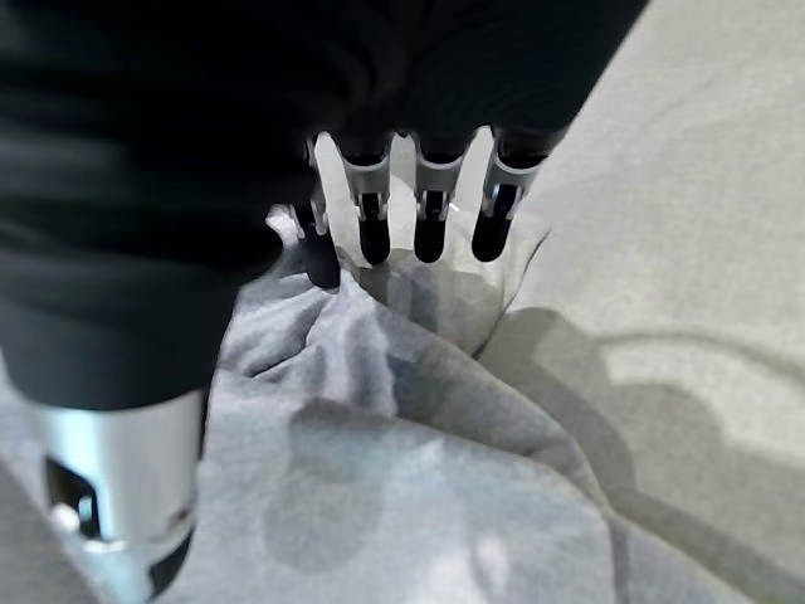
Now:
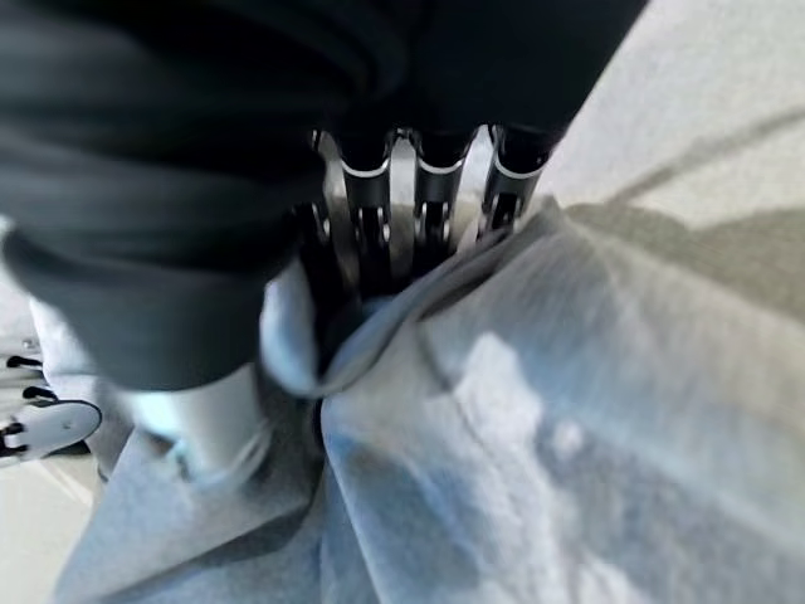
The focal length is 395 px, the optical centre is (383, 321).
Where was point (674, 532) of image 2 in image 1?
out of view
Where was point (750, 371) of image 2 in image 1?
out of view
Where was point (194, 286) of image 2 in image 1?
on the gripper
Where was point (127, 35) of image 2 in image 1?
on the gripper
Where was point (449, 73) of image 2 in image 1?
on the gripper
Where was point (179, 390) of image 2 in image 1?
on the gripper
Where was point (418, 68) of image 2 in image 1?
on the gripper
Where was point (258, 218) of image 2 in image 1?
on the gripper
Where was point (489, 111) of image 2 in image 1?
on the gripper
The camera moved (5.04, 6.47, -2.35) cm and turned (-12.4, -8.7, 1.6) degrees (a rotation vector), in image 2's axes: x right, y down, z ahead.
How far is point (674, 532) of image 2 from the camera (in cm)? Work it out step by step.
Match in image 1: out of view, so can't triangulate
Estimated depth ≈ 9.3 cm
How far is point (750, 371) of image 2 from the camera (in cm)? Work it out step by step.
Match in image 1: out of view, so can't triangulate
Estimated depth ≈ 9.9 cm
